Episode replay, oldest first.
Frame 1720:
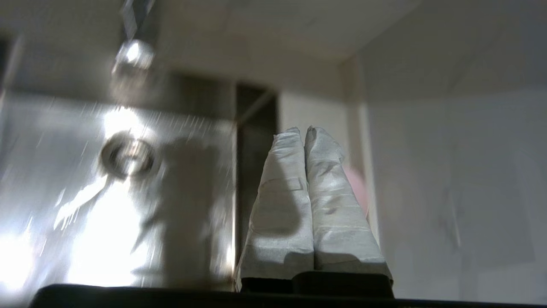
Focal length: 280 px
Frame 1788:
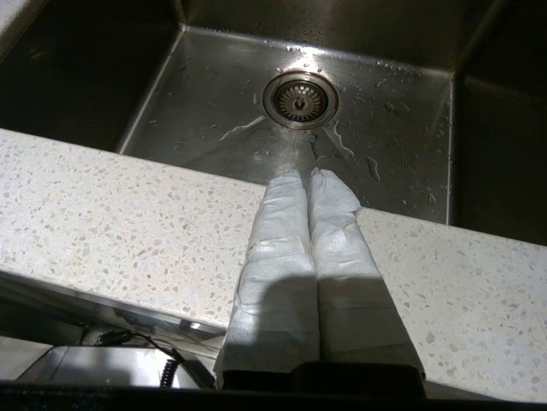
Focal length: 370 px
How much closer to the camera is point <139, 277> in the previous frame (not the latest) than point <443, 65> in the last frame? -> 3 inches.
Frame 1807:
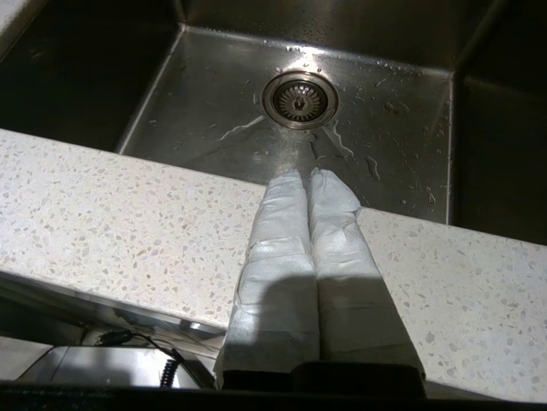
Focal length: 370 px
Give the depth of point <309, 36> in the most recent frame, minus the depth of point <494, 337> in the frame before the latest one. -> 17 inches.
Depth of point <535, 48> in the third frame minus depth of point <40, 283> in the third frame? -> 7 inches.
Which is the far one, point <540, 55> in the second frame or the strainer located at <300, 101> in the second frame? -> The strainer located at <300, 101> in the second frame.
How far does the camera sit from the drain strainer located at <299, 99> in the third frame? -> 24 inches.
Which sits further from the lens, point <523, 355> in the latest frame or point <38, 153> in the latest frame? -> Point <38, 153> in the latest frame.
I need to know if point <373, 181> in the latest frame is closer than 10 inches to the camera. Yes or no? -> No.
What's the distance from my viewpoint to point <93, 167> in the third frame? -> 11 inches.
